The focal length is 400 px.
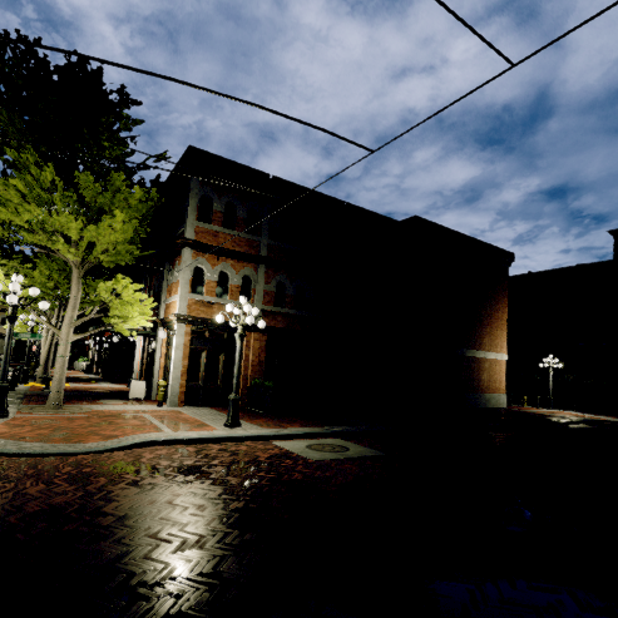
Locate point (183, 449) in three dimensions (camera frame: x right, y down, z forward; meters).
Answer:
(-2.70, 3.05, 8.65)

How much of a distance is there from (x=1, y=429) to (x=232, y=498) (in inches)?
282

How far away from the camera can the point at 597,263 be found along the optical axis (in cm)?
3714

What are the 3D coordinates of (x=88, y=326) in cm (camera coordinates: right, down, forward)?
(-1531, 130, 2879)

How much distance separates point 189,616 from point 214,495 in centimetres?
283

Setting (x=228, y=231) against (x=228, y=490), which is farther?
(x=228, y=231)

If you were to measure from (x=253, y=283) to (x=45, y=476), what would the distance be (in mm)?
11303

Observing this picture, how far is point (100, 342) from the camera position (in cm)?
3223

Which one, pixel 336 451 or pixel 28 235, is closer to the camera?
pixel 336 451

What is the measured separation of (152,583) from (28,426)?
8.35 metres

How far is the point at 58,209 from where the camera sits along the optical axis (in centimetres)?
1199

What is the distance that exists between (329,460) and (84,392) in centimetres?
1409

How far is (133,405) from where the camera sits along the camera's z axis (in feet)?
47.9

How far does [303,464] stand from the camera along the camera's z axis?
789cm

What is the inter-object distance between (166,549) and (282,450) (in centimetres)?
515

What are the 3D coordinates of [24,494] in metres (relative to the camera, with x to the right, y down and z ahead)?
(-3.84, 2.52, 5.49)

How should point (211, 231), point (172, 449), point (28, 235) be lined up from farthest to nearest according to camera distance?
1. point (211, 231)
2. point (28, 235)
3. point (172, 449)

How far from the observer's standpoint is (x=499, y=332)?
25.9 metres

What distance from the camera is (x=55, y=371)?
12.5m

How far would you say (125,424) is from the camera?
10.6 metres

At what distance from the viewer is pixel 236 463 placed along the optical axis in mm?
7713

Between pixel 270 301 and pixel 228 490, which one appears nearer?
pixel 228 490

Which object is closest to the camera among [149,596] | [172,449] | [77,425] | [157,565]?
[149,596]
